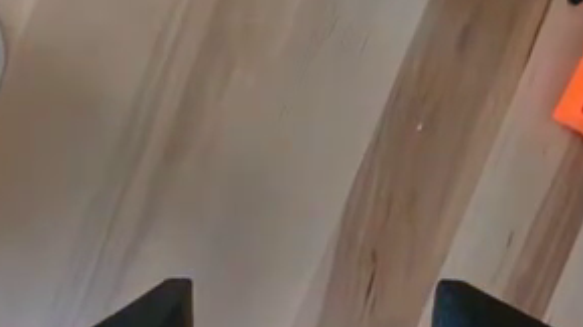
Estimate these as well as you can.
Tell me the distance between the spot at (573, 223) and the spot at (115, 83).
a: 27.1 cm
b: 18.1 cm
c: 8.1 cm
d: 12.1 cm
b

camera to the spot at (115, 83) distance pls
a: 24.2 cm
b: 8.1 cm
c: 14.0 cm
a

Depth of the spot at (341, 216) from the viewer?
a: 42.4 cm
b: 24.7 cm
b

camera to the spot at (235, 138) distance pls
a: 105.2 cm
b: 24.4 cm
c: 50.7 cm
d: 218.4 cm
b

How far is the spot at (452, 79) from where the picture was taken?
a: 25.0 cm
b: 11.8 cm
a

